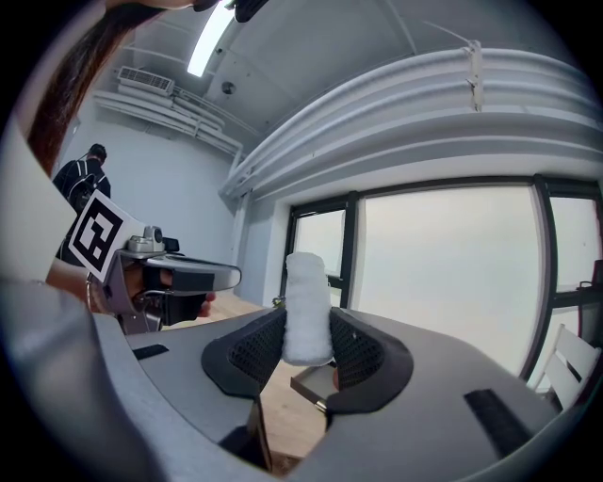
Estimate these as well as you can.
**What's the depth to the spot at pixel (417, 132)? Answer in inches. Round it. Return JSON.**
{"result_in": 27}

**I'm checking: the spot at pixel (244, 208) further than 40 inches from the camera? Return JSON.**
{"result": true}

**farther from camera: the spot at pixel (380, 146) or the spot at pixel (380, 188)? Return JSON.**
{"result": "spot at pixel (380, 188)"}

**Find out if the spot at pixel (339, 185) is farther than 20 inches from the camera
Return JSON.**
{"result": true}

